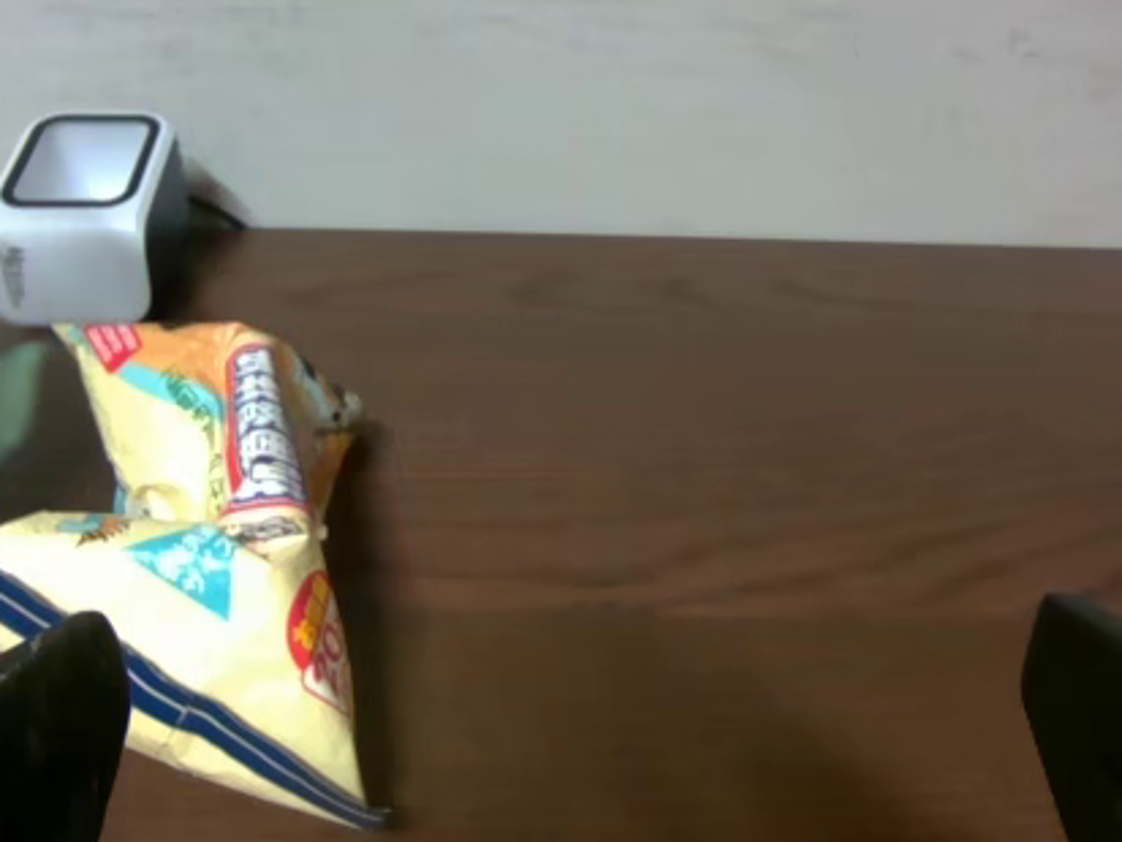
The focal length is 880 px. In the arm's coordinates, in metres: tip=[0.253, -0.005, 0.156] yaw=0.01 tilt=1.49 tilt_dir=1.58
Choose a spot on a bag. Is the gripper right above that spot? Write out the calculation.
Bag: pixel (218, 566)
Spot straight below the gripper: below the picture
Offset right in the picture ≈ -0.088 m
Offset up in the picture ≈ 0.108 m
Picture right, in the arm's axes = (cos(yaw), sin(yaw)) = (cos(0.01), sin(0.01)) = (1.000, 0.010)
Picture up, in the arm's axes = (-sin(yaw), cos(yaw)) = (-0.010, 1.000)
Move = offset right × picture right + offset up × picture up = -0.088 × (1.000, 0.010) + 0.108 × (-0.010, 1.000) = (-0.089, 0.107) m
New position = tip + move = (0.253, -0.005) + (-0.089, 0.107) = (0.164, 0.102) m
Length of the move = √((-0.089)² + 0.107²) = 0.139 m
Lined up (within 0.02 m)? 0.139 ≥ 0.02, so no
